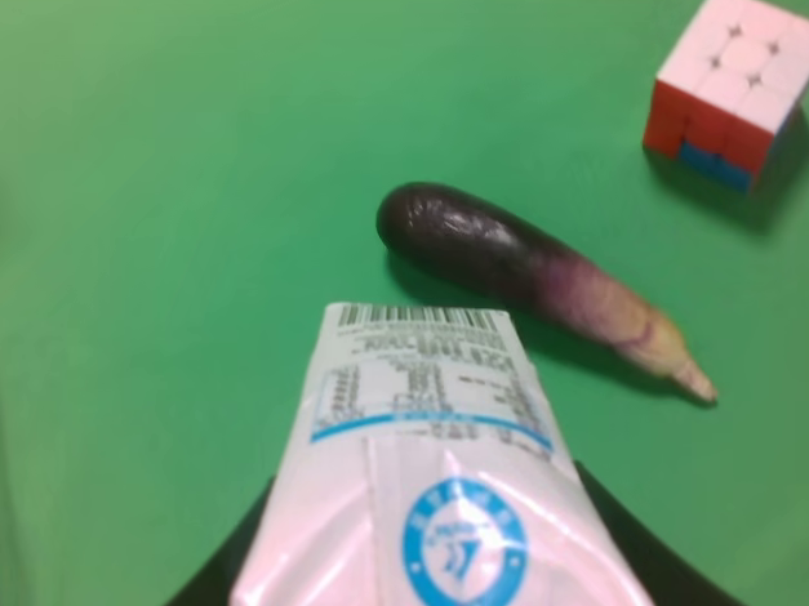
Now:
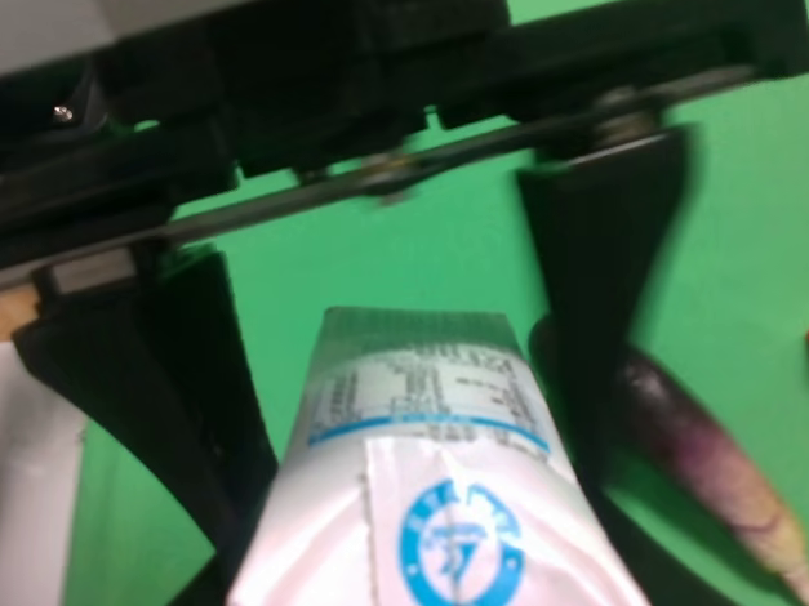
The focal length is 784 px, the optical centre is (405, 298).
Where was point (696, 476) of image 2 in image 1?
[563, 309]
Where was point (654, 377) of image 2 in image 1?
[501, 227]
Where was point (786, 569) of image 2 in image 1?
[673, 369]
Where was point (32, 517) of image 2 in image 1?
out of view
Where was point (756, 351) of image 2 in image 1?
[599, 170]
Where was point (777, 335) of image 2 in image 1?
[615, 148]
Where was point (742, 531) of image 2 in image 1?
[621, 347]
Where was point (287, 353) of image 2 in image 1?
[144, 317]
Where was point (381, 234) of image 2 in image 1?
[204, 165]
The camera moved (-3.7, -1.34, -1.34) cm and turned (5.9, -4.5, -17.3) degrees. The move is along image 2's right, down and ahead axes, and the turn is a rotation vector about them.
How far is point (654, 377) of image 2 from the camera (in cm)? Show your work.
Same point in image 1: (501, 227)
Lens distortion: small
With the camera's turn undone = (501, 227) rotated by (-5.9, 4.5, 17.3) degrees = (568, 348)
Disparity in x = 568 - 654 = -86 px
Pixels from centre = 568 - 405 = 163 px
Depth = (focal length * move right - pixels from centre * move ahead) / disparity = (784 * (-3.7) - 163 * (-1.34)) / (-86) = (-2900.8 - (-218.42)) / (-86) = -2682.38 / (-86) = 31.2 cm
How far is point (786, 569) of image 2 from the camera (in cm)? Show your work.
Same point in image 1: (673, 369)
Lens distortion: small
With the camera's turn undone = (673, 369) rotated by (-5.9, 4.5, 17.3) degrees = (701, 544)
Disparity in x = 701 - 786 = -85 px
Pixels from centre = 701 - 405 = 296 px
Depth = (focal length * move right - pixels from centre * move ahead) / disparity = (784 * (-3.7) - 296 * (-1.34)) / (-85) = (-2900.8 - (-396.64)) / (-85) = -2504.16 / (-85) = 29.5 cm
